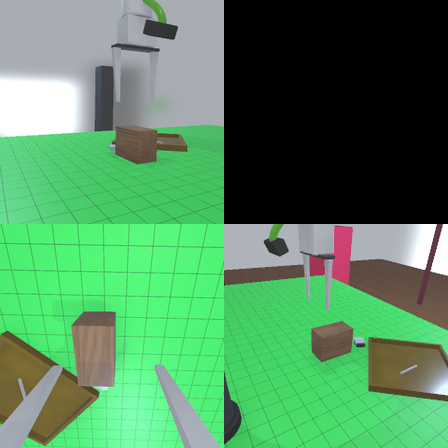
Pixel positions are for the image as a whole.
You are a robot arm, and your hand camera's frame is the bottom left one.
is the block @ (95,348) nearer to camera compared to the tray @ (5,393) Yes.
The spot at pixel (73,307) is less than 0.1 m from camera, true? No.
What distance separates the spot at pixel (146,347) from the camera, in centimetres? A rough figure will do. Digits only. 27
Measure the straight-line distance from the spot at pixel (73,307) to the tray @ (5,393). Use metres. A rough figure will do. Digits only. 0.23
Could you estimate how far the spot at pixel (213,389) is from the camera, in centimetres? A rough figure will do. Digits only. 29
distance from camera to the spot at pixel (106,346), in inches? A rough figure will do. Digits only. 8
